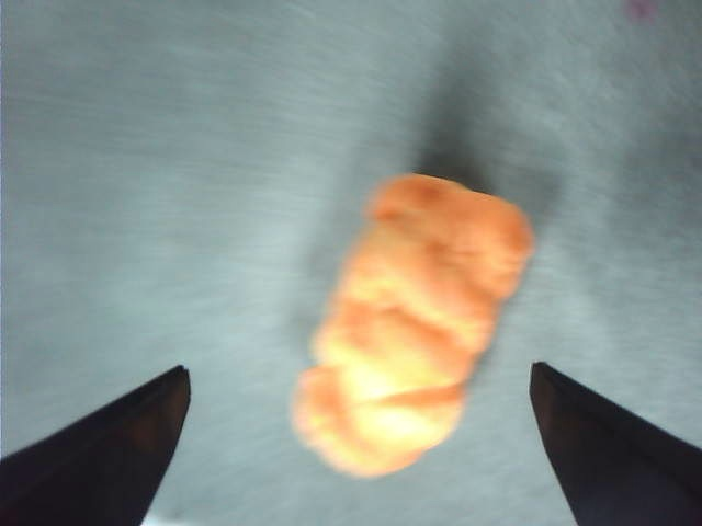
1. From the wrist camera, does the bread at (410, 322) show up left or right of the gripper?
right
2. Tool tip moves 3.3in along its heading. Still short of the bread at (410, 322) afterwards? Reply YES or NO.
NO
